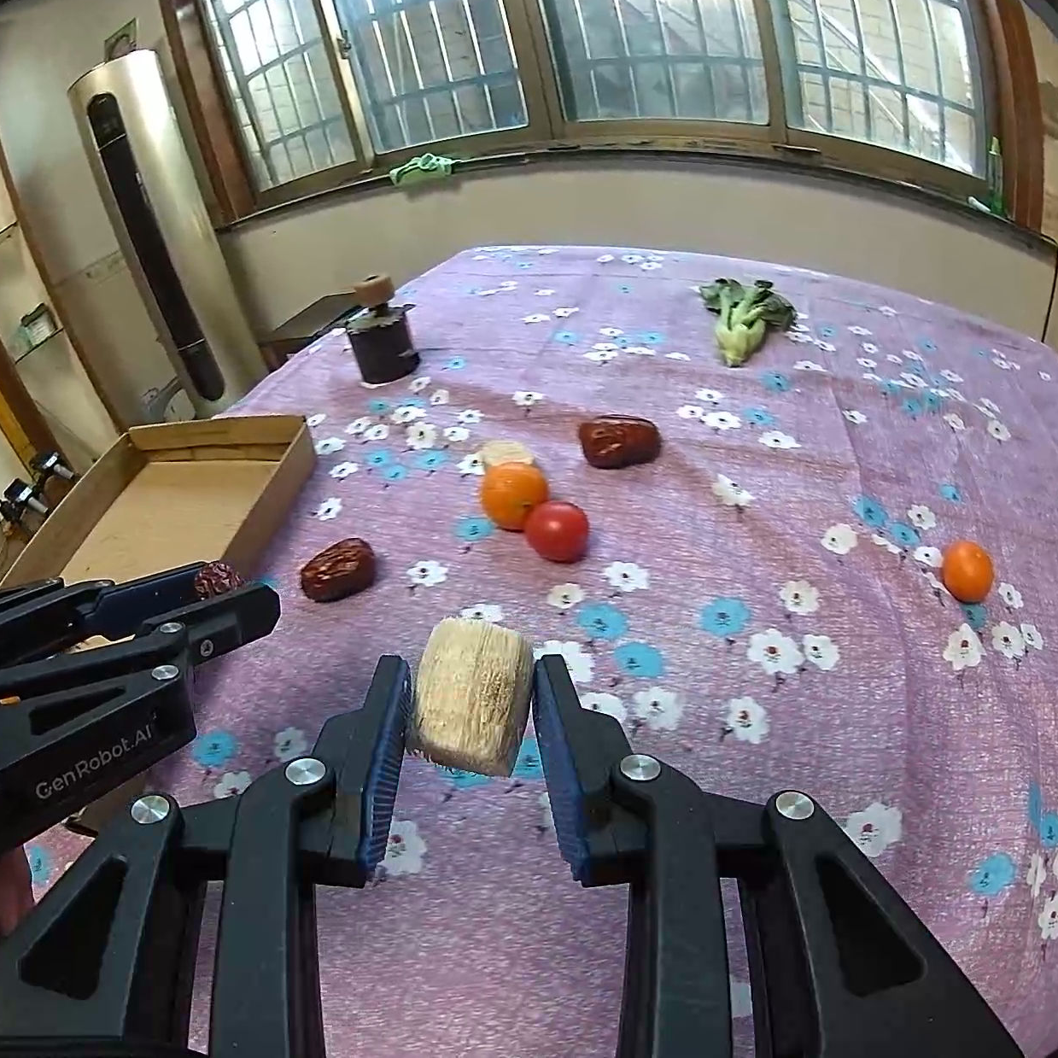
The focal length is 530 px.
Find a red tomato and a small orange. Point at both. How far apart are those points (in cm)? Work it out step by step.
Red tomato: at (555, 528), depth ≈ 25.5 cm
Small orange: at (512, 489), depth ≈ 27.2 cm
Difference across the image ≈ 2.8 cm
Depth difference = 27.2 − 25.5 = 1.7 cm
Distance = √(difference across the image² + depth difference²) = √(2.8² + 1.7²) = 3.3 cm
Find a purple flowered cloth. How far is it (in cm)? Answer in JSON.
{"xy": [754, 609], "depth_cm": 21.9}
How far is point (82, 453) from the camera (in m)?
1.707
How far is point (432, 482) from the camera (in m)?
0.337
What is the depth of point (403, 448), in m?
0.371
